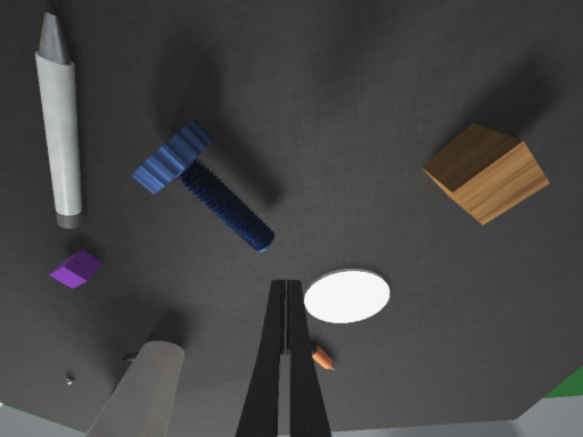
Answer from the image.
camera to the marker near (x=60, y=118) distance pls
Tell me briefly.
Somewhere near 13.0 centimeters.
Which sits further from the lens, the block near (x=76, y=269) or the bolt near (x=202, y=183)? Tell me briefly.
The block.
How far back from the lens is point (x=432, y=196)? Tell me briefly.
Estimated at 17.7 centimeters.
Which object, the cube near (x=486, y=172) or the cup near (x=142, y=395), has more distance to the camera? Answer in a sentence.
The cup sits farther back.
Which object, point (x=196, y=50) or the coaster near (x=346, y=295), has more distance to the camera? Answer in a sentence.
That's the coaster near (x=346, y=295).
